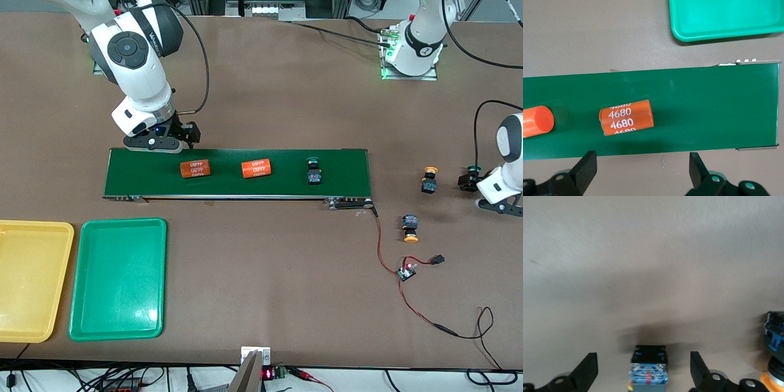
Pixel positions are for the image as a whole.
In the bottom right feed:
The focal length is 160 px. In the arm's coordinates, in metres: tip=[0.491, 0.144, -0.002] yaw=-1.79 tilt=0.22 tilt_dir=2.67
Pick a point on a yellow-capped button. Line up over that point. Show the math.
Yellow-capped button: at (775, 359)
Spot straight below the gripper: (644, 355)
Error right in the picture ≈ 0.127 m
Error up in the picture ≈ 0.003 m
Picture right, in the arm's axes = (cos(yaw), sin(yaw)) = (cos(-1.79), sin(-1.79)) = (-0.217, -0.976)
Picture up, in the arm's axes = (-sin(yaw), cos(yaw)) = (0.976, -0.217)
Move = error right × picture right + error up × picture up = 0.127 × (-0.217, -0.976) + 0.003 × (0.976, -0.217) = (-0.025, -0.125) m
New position = tip + move = (0.491, 0.144) + (-0.025, -0.125) = (0.466, 0.019) m
Distance to move = √((-0.025)² + (-0.125)²) = 0.127 m
Lined up before moving (within 0.02 m)? 0.127 ≥ 0.02, so no
